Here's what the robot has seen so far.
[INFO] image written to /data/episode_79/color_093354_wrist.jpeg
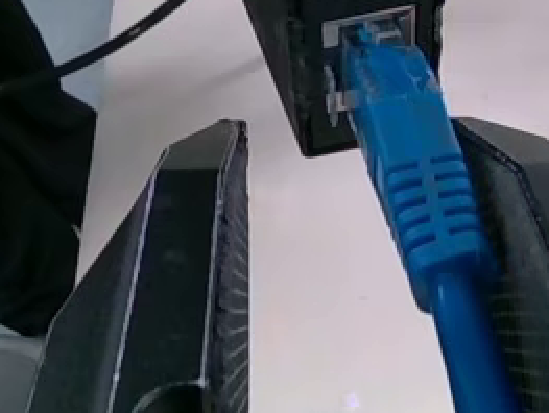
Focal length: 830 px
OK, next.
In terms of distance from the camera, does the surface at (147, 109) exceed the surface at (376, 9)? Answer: Yes
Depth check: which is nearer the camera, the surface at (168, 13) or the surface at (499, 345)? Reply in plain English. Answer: When the surface at (168, 13) and the surface at (499, 345) are compared by distance to the camera, the closer is the surface at (499, 345).
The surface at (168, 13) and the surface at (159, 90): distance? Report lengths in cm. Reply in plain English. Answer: The surface at (168, 13) and the surface at (159, 90) are 4.1 centimetres apart.
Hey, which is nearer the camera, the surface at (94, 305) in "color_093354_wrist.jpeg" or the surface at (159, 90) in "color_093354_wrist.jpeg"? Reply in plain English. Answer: Of the surface at (94, 305) in "color_093354_wrist.jpeg" and the surface at (159, 90) in "color_093354_wrist.jpeg", the camera is closer to the surface at (94, 305) in "color_093354_wrist.jpeg".
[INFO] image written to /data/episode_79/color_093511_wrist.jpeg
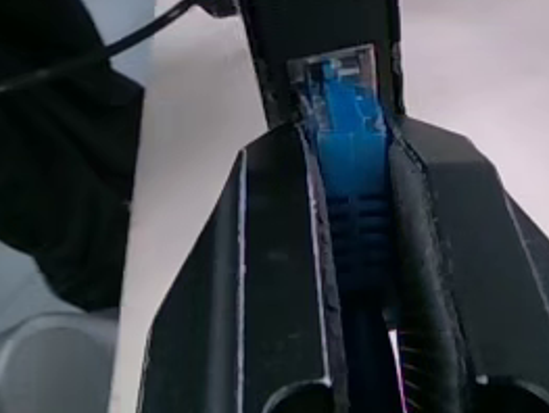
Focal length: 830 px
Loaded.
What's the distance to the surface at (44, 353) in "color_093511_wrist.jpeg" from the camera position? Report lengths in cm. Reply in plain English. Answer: The camera's distance to the surface at (44, 353) in "color_093511_wrist.jpeg" comes out to 44.5 centimetres.
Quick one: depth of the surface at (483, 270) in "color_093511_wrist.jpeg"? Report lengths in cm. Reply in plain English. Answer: The depth of the surface at (483, 270) in "color_093511_wrist.jpeg" is 6.8 centimetres.
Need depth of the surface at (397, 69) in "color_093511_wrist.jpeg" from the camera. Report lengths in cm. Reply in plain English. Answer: The distance from the camera to the surface at (397, 69) in "color_093511_wrist.jpeg" is 11.0 centimetres.
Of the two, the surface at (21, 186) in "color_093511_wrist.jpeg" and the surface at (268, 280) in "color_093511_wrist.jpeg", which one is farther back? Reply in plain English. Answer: Looking at the surface at (21, 186) in "color_093511_wrist.jpeg" and the surface at (268, 280) in "color_093511_wrist.jpeg", the one further back is the surface at (21, 186) in "color_093511_wrist.jpeg".
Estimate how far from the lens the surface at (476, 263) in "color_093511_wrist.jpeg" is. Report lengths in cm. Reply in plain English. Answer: From where the picture was taken, the surface at (476, 263) in "color_093511_wrist.jpeg" is about 6.9 centimetres away.
